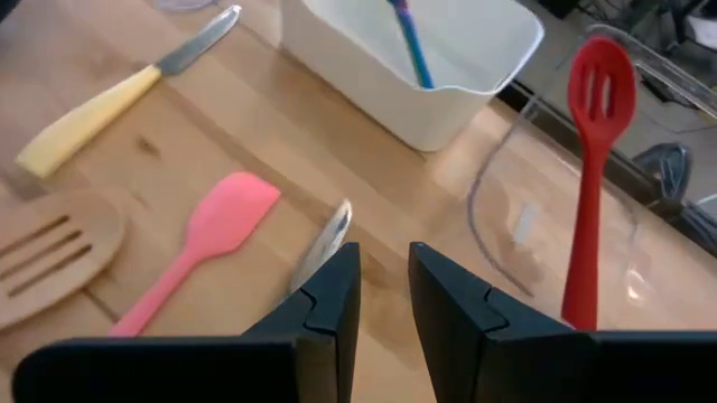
Question: For this photo, is the pink spatula at pixel (213, 224) or the spot at (663, 34) closer to the camera?
Answer: the pink spatula at pixel (213, 224)

Question: Is the spot at (106, 169) out past 370 millimetres from the camera? Write 1 for yes and 0 for no.
Answer: 0

Question: how far away is the spot at (165, 256) from the camera in this shot
(in mm) No need to be exact. Write numbers in words.
Answer: two hundred eighteen millimetres

Question: Looking at this photo, what's the depth of the spot at (82, 217) (mm)? No need to be exact. Write numbers in words.
Answer: two hundred twelve millimetres

Question: Could you estimate how far the spot at (497, 228) is from the camera (mm)? No need to be exact. Write numbers in words.
Answer: two hundred ninety-five millimetres

Question: Tell me how much more distant the spot at (440, 81) is than the spot at (101, 158). (in mm) No need to be exact. Write numbers in words.
Answer: one hundred twenty-one millimetres

